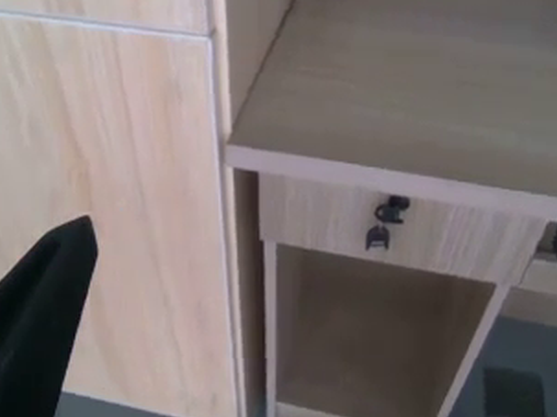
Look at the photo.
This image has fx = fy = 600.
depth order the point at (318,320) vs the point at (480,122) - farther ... point at (318,320)
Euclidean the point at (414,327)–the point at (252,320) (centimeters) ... 35.8
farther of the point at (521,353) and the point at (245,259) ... point at (521,353)
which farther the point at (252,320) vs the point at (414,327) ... point at (414,327)
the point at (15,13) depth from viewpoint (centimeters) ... 50.8
